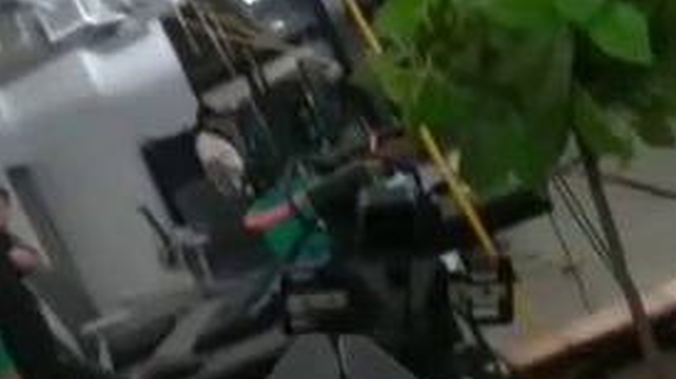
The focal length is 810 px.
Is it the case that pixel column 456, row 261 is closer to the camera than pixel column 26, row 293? yes
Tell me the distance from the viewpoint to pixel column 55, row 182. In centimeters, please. 456.5
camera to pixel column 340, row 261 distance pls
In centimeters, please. 65.2
